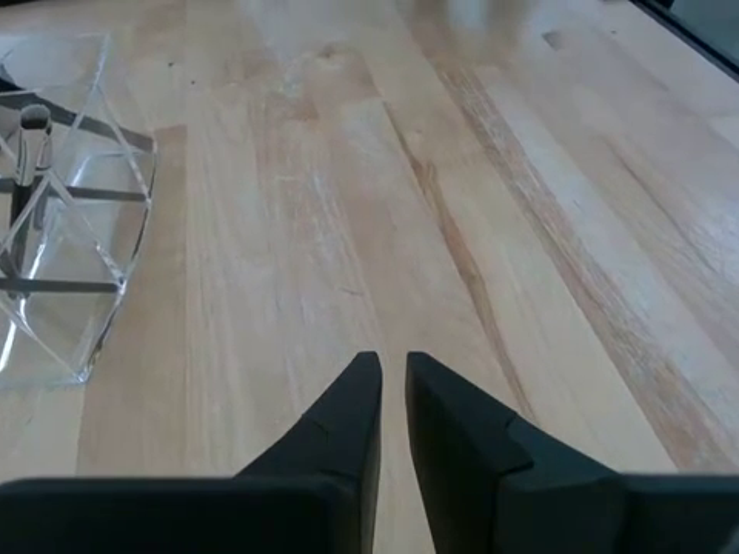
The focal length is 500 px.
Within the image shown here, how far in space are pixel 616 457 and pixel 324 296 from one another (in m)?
0.144

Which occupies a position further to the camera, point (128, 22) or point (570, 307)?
point (128, 22)

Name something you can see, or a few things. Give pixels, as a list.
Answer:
- clear acrylic holder (28, 262)

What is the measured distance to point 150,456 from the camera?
203mm

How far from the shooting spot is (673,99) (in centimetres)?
34.4

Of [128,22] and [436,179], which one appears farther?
[128,22]

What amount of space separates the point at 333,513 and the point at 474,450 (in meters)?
0.034

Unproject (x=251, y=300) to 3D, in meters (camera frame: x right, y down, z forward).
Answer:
(-0.060, 0.012, 0.252)

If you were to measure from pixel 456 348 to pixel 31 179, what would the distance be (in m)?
0.188

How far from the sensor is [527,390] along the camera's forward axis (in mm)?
216

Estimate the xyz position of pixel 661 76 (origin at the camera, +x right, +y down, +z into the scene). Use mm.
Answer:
(205, -141, 363)

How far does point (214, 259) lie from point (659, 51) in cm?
35.8

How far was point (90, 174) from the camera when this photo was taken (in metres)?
0.316

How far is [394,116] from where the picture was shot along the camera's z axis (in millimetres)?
347

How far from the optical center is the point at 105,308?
252 mm

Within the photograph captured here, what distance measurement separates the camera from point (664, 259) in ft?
0.847

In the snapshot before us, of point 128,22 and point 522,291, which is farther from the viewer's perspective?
point 128,22

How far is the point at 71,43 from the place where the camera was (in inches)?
17.56
